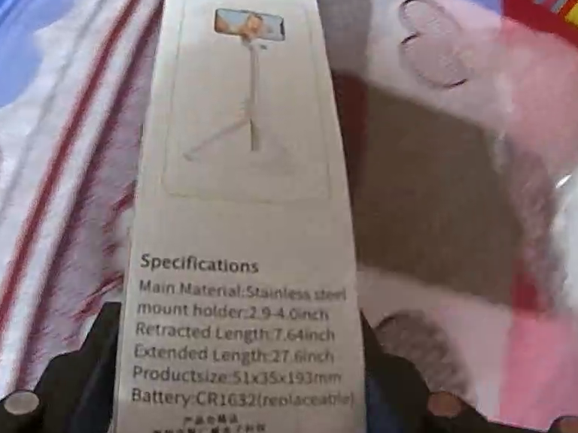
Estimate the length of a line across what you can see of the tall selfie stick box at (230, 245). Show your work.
True size ≈ 4.9 cm
Edges: (131, 241), (353, 252)
Apparent size = √((353 - 131)² + (252 - 241)²) = 222 px
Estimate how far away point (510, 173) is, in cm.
17.4
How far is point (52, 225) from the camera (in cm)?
15.7
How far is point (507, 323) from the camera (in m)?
0.150
